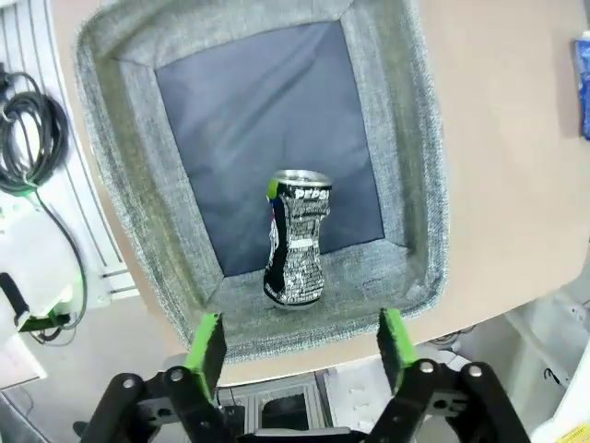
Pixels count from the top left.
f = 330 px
Not the pixel distance, the real one: how far is the point at (457, 186) from the point at (233, 131)?
8.7 in
Please report the distance between the lens and the point at (457, 186).
12.0 in
how far apart the point at (233, 305) and the point at (394, 285)
5.9 in
Distance of the point at (394, 285) from camera < 28 in? Reply YES or NO.
YES
